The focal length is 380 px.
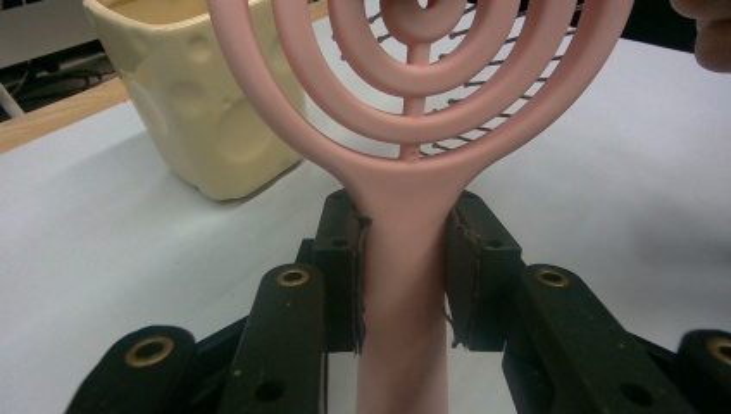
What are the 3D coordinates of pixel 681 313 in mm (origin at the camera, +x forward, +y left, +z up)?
(183, -156, -52)

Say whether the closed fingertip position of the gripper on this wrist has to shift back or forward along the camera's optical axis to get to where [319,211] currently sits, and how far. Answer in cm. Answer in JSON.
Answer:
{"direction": "forward", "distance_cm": 12.0}

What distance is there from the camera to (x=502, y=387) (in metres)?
0.160

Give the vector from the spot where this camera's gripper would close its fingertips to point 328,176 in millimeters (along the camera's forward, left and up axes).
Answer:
(143, 35, 29)

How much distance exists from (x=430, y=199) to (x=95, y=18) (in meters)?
0.194

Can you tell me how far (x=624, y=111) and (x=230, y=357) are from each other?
35.5 cm

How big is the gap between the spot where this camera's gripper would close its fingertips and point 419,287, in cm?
2.7

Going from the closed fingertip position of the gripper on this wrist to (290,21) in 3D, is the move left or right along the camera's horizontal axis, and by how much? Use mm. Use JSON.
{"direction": "left", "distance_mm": 22}

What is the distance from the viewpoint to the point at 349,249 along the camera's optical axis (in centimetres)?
7.3

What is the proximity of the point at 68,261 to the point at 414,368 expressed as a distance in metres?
0.215

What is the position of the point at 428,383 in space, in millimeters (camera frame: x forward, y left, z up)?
(94, -16, -45)

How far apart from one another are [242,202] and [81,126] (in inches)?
7.03

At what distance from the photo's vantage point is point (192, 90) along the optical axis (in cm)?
17.6

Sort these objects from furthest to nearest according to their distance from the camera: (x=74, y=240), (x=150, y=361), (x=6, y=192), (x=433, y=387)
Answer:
(x=6, y=192), (x=74, y=240), (x=433, y=387), (x=150, y=361)

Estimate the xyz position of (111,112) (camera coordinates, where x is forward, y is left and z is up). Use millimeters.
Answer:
(317, 217, 81)

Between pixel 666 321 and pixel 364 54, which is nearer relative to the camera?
pixel 364 54

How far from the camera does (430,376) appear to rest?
0.094m

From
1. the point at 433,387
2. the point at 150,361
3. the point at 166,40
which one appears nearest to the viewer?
the point at 150,361

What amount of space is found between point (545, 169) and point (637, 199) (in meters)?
0.057

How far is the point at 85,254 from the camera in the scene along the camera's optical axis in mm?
213

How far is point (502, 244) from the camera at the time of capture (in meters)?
0.074

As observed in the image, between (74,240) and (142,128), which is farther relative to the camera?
(142,128)

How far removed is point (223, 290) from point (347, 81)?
232mm

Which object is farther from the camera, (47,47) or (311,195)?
(47,47)

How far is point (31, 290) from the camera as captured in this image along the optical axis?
0.197 meters

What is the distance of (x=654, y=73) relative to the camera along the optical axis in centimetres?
35.1

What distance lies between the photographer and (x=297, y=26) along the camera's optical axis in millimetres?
62
